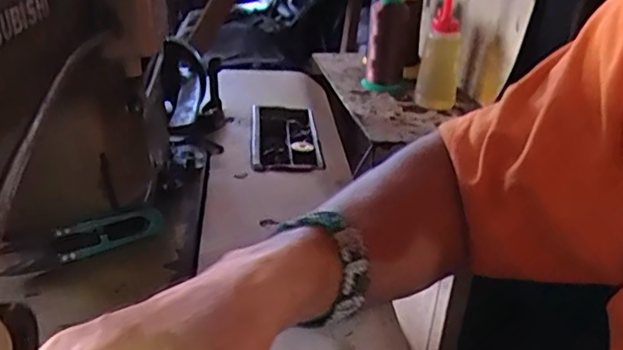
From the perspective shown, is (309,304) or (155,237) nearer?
(309,304)

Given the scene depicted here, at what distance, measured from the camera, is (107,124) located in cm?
35.9

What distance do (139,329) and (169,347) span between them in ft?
0.049

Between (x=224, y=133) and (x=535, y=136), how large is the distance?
305mm

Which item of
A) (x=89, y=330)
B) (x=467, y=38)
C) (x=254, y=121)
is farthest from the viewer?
(x=467, y=38)

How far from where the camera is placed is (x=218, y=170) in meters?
0.482

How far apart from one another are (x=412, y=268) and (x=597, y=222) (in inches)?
4.01

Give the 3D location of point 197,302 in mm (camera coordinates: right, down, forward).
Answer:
(-48, 54, 246)

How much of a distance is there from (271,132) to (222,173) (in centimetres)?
10.0

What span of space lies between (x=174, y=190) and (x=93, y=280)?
4.31 inches

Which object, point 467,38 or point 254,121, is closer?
point 254,121

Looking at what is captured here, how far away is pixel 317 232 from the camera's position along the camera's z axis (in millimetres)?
301

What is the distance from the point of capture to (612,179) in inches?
11.53

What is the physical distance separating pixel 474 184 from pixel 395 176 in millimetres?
49

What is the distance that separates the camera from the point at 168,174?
0.458 metres

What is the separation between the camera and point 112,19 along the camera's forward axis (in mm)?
286

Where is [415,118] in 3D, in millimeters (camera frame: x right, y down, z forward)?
(130, -71, 730)

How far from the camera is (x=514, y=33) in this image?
684mm

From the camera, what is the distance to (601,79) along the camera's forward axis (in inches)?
11.57

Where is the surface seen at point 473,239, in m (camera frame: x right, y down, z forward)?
(0.104, 0.041, 0.377)

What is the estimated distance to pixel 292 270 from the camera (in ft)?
0.907

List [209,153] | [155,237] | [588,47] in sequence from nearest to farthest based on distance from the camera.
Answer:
[588,47]
[155,237]
[209,153]
